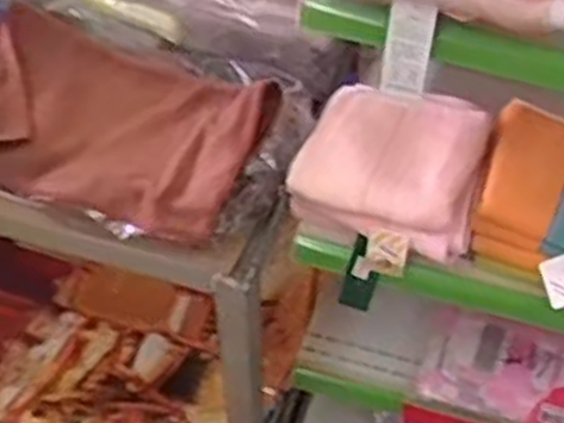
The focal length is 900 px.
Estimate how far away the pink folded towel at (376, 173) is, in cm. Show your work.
Endpoints: (295, 155), (475, 191)
Real span ≈ 19.8 cm
Apparent span = sqrt((475 - 295)^2 + (191 - 155)^2) = 184 px
Depth = focal length * real span / apparent span = 900 * 19.8 / 184 = 96.8 cm
